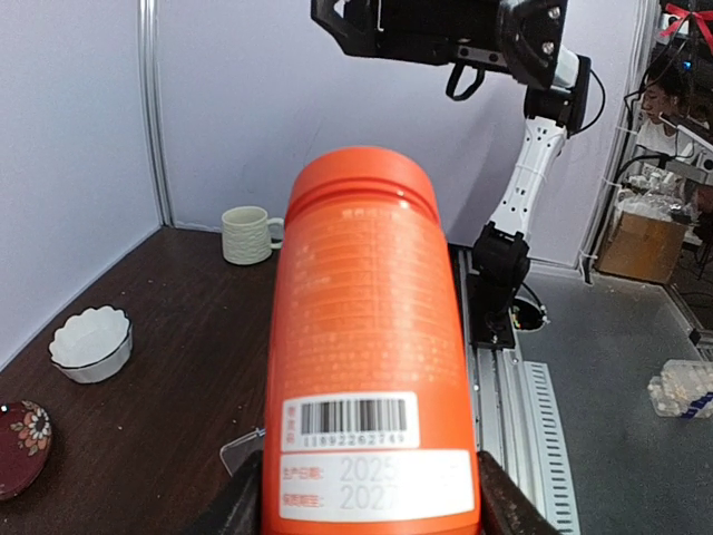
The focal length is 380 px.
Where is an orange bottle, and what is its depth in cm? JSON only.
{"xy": [370, 440], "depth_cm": 6.4}
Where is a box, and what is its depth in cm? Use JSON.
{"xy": [642, 247], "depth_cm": 69.3}
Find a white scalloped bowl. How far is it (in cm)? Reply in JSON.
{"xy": [90, 348], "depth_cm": 46.0}
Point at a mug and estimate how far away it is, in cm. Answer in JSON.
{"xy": [248, 245], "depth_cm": 67.6}
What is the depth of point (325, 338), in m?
0.077
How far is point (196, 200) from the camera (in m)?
0.851
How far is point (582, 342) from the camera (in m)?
0.553
